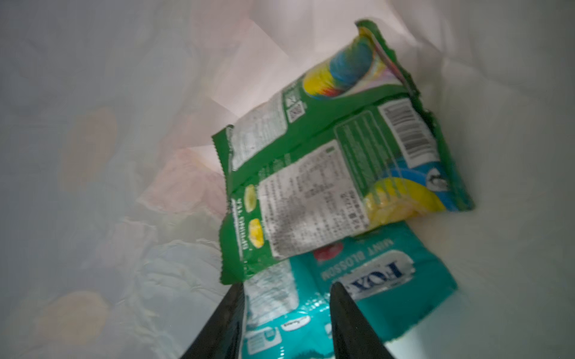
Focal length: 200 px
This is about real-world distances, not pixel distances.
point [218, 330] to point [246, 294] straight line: 3 in
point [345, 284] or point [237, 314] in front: Point [237, 314]
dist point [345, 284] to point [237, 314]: 3 in
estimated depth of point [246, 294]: 5 in
